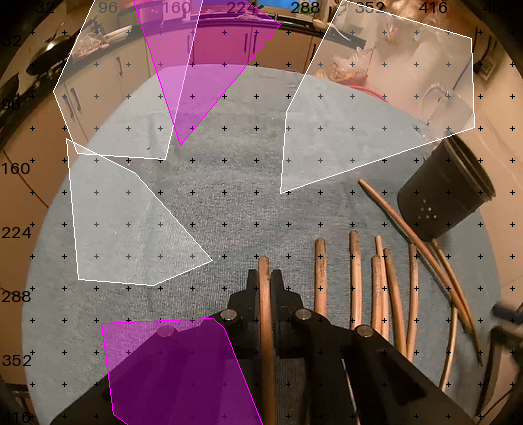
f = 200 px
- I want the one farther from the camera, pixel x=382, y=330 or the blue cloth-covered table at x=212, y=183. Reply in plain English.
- The blue cloth-covered table at x=212, y=183 is the more distant one.
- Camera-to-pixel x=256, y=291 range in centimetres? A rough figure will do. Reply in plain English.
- It's 10 cm away.
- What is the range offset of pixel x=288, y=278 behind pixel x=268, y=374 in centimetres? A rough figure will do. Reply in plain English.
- Depth difference is 4 cm.
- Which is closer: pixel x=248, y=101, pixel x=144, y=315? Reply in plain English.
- Pixel x=144, y=315 is closest.
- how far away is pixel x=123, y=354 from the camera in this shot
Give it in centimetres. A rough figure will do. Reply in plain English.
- Around 9 cm.
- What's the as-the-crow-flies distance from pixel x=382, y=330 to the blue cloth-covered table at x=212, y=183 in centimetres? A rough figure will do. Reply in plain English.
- Looks like 18 cm.
